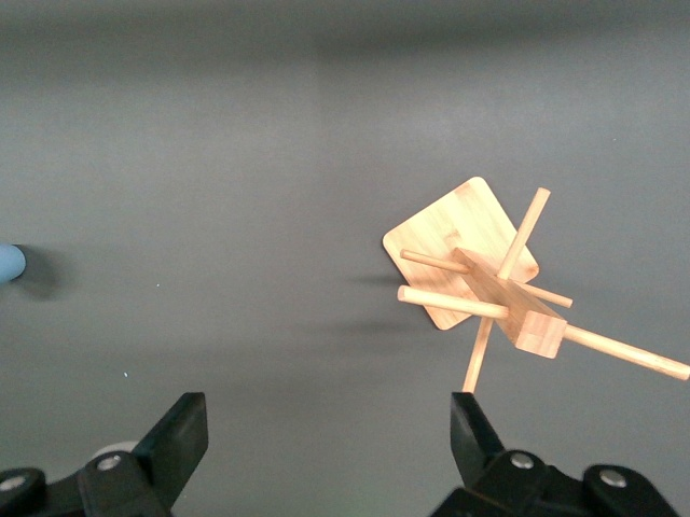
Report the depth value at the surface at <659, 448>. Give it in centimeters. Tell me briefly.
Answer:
The depth of the surface at <659, 448> is 58.5 cm.
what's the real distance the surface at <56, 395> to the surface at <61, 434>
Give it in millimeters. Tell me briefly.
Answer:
The distance of the surface at <56, 395> from the surface at <61, 434> is about 68 mm.
